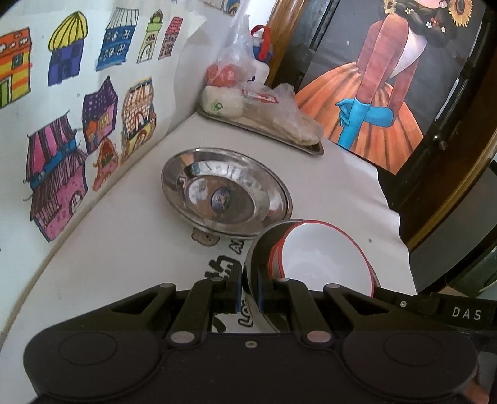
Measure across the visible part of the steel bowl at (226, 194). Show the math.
Real span ≈ 16.2 cm
Edges: (161, 174), (291, 213)
Apparent span = √((291 − 161)² + (213 − 174)²) = 136 px
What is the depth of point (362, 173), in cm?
55.8
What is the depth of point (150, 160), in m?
0.310
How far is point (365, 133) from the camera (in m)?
0.857
